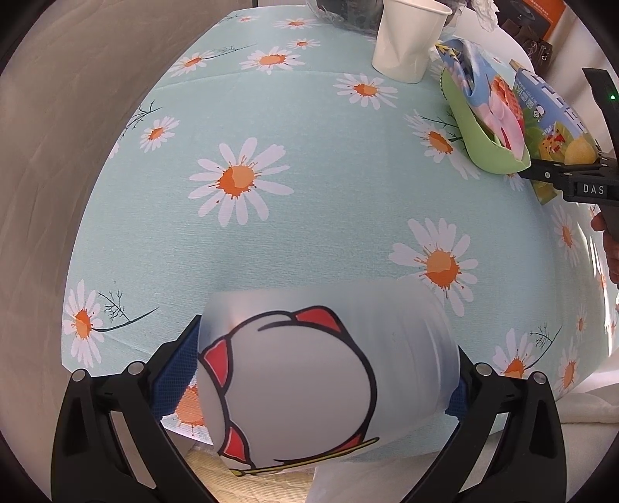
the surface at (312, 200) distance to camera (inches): 5.2
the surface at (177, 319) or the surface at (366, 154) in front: surface at (177, 319)
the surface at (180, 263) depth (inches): 4.8
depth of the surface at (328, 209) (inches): 5.1
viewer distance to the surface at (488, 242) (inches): 4.9
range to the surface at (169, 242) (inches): 4.9
